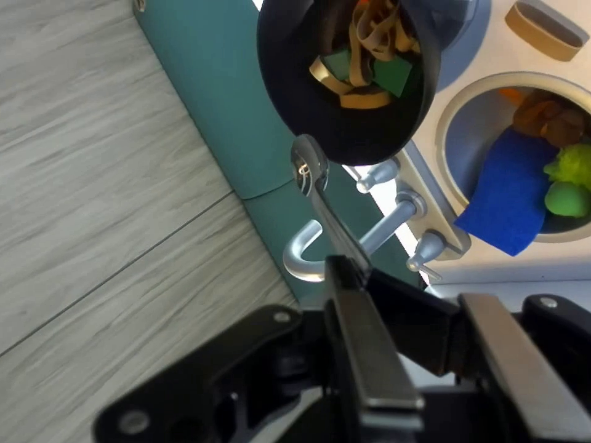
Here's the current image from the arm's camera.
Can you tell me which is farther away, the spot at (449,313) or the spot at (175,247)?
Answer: The spot at (175,247)
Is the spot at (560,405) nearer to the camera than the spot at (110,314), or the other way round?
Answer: The spot at (560,405)
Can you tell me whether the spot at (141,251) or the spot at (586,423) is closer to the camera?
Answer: The spot at (586,423)
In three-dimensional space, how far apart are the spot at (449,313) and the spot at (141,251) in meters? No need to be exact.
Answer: Approx. 1.5m
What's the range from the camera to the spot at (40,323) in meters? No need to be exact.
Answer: Approx. 1.3m
